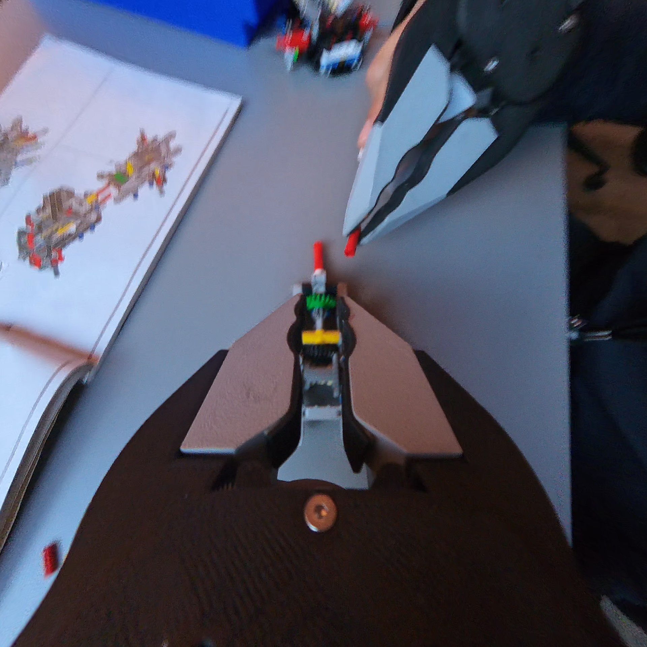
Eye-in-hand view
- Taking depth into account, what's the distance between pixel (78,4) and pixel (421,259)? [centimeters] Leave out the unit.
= 43.3
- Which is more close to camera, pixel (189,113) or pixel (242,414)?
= pixel (242,414)
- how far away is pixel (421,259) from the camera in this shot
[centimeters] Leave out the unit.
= 22.3
